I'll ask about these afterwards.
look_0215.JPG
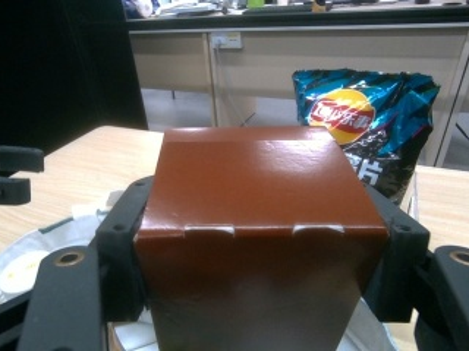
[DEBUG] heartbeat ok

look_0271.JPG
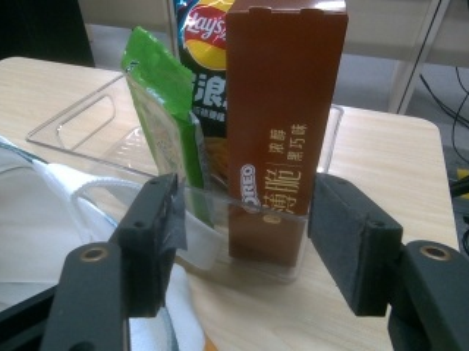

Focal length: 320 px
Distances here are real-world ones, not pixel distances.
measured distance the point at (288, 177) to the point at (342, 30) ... 87mm.
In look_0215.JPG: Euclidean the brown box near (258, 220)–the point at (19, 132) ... 1582mm.
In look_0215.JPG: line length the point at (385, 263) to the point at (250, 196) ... 34mm.
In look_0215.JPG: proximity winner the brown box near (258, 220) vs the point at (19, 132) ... The brown box near (258, 220).
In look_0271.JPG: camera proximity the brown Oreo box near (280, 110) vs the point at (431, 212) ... The brown Oreo box near (280, 110).
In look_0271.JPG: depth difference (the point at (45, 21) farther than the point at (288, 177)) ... 1112mm.
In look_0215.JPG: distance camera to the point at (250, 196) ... 76mm.
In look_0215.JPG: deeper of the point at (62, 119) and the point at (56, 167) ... The point at (62, 119).
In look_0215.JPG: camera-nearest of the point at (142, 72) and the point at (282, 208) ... The point at (282, 208).
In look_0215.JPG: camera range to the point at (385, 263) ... 73mm.
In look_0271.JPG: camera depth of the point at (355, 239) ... 76mm.
